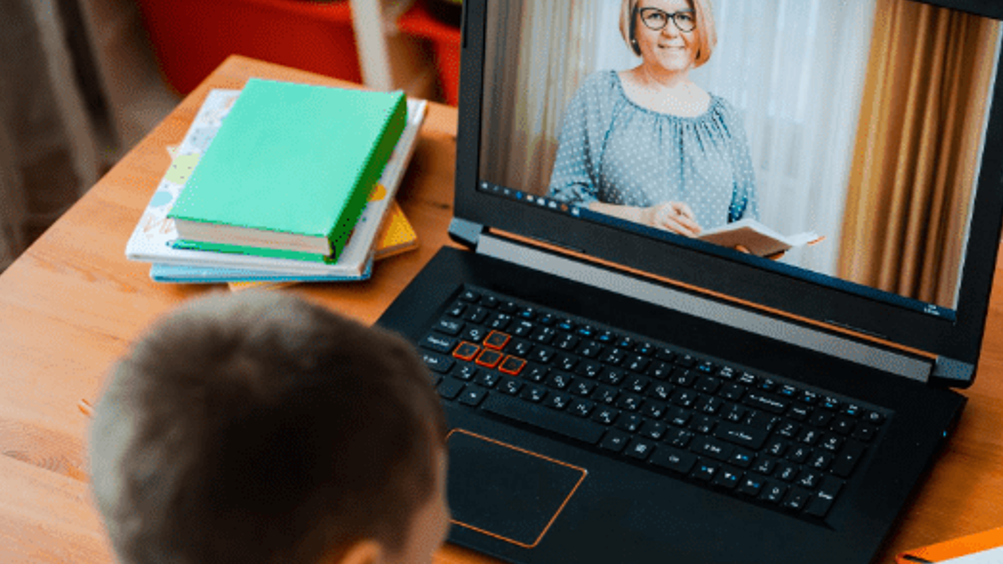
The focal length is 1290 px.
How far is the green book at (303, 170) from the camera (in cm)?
110.1
